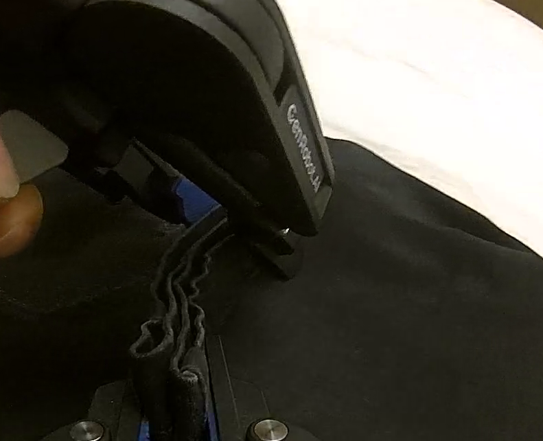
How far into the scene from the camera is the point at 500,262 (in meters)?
0.226

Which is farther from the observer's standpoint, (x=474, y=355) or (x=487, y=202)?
(x=487, y=202)

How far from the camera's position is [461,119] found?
385mm

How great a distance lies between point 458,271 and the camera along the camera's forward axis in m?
0.212

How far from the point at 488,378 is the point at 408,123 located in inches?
8.95

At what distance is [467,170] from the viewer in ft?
1.049

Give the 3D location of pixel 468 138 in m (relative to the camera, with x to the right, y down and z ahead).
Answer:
(0.185, -0.076, 0.360)

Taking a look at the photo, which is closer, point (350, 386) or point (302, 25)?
point (350, 386)

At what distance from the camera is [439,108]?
0.387 metres

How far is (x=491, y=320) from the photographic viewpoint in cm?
20.2

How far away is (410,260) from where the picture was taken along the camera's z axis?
213 mm

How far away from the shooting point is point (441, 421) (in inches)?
6.45

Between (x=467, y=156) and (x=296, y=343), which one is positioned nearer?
(x=296, y=343)

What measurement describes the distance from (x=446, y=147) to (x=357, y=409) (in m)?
0.249

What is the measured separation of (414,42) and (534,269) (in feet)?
1.294

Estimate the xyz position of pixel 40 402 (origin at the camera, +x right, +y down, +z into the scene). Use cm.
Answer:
(-8.4, 6.8, 13.2)

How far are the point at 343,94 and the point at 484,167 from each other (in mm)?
137
